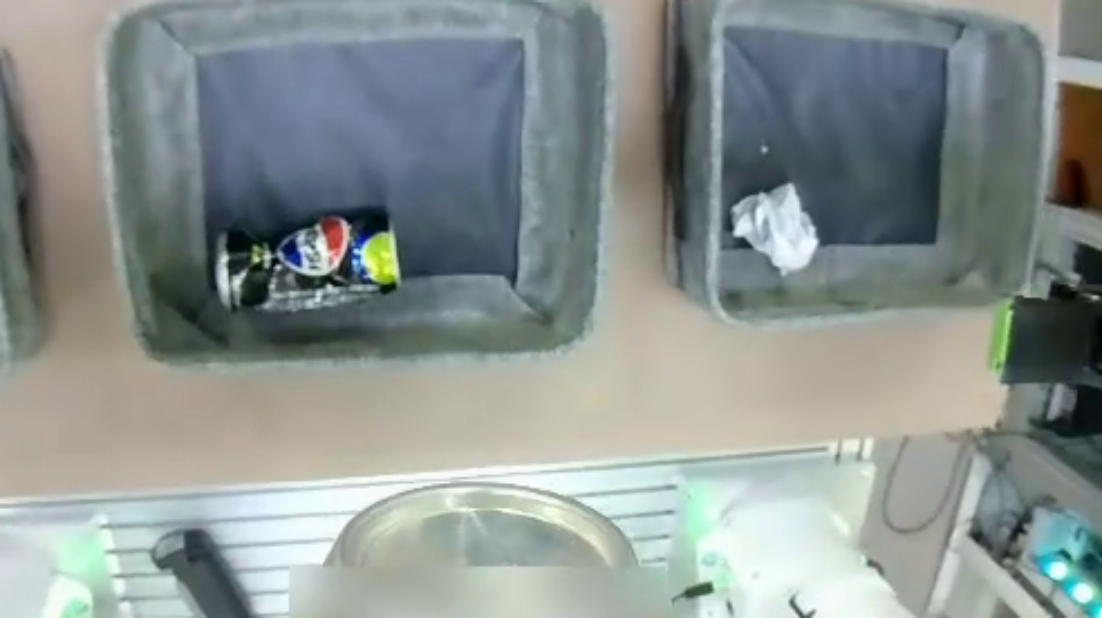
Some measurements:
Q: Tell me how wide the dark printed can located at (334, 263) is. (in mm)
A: Roughly 49 mm.
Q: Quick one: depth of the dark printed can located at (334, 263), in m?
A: Roughly 0.482 m.
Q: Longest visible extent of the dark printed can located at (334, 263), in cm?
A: Roughly 11.0 cm.
